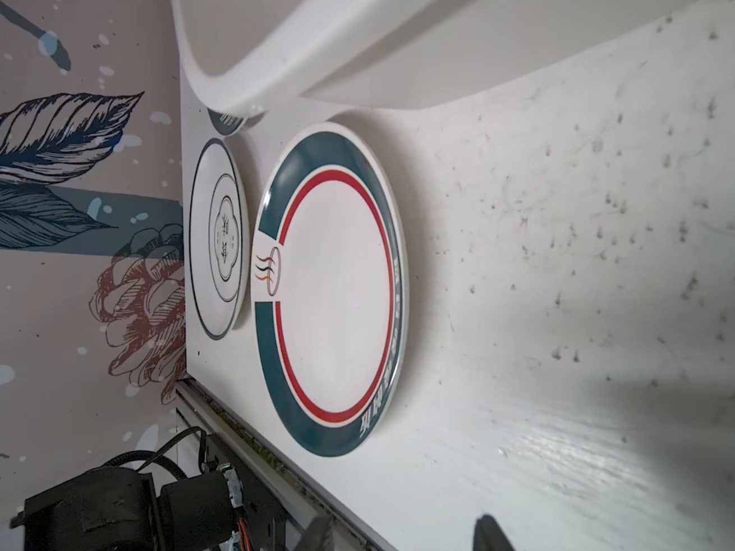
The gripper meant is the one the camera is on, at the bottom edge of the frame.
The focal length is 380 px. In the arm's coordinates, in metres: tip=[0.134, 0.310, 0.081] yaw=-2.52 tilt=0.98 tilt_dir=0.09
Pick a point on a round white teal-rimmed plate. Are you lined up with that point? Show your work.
Round white teal-rimmed plate: pixel (327, 254)
Spot straight below the gripper: (540, 464)
Gap right in the image ≈ -0.146 m
Gap up in the image ≈ 0.083 m
Image right, in the arm's axes = (cos(yaw), sin(yaw)) = (cos(-2.52), sin(-2.52)) = (-0.813, -0.582)
Image up, in the arm's axes = (-sin(yaw), cos(yaw)) = (0.582, -0.813)
Move = gap right × image right + gap up × image up = -0.146 × (-0.813, -0.582) + 0.083 × (0.582, -0.813) = (0.167, 0.017) m
Target = tip + move = (0.134, 0.310) + (0.167, 0.017) = (0.301, 0.327) m
Distance to move = √(0.167² + 0.017²) = 0.168 m
Lined up (within 0.02 m)? 0.168 ≥ 0.02, so no
